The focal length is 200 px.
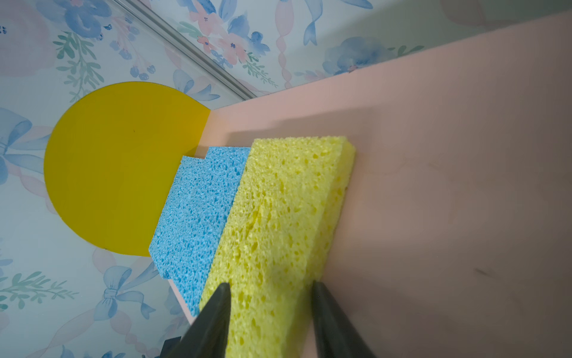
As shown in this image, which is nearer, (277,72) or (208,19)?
(208,19)

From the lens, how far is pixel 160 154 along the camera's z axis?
250mm

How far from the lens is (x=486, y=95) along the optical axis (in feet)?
0.247

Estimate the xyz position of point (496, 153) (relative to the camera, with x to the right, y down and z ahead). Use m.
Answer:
(0.078, -0.008, 0.069)

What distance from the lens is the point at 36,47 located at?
0.422m

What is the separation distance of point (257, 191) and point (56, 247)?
61.1 cm

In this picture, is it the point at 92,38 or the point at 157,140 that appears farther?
the point at 92,38

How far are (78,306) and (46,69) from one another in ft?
1.748

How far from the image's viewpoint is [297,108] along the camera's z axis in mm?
152

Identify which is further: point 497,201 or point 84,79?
point 84,79

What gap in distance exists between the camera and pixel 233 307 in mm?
115

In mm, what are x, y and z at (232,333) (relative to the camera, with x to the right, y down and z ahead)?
(-21, 79, 110)

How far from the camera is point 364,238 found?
9.2 centimetres

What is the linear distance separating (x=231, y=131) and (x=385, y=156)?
6.37 inches

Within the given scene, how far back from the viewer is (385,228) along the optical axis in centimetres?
8.7

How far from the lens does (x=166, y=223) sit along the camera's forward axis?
234 millimetres

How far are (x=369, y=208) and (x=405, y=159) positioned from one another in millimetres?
26
